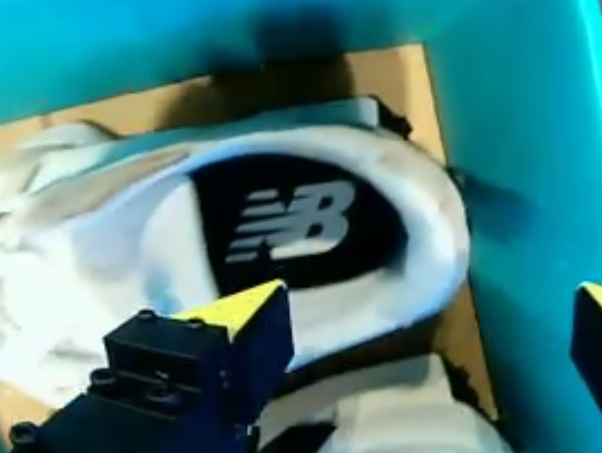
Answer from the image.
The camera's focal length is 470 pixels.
How much depth separates pixel <369, 146> from pixel <464, 81>, in m? Answer in JSON. -> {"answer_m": 0.054}
How much depth separates pixel <382, 150> from pixel <482, 148>, in m? Answer in JSON. -> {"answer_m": 0.058}
Range to pixel <569, 199>, in m? Answer in JSON. -> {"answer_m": 0.136}
In this picture, how far from the camera is pixel <438, 239>, in m? Answer in JSON. -> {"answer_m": 0.126}
Report the point-to-point distance between pixel <438, 239> and pixel <382, 150>. Measure in m. Answer in JSON. -> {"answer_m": 0.031}
Can you measure pixel <482, 148> to pixel <569, 199>, in m? Answer in JSON. -> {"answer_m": 0.063}
How much distance separates the camera from pixel <422, 257>, in m? Answer in JSON. -> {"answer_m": 0.131}
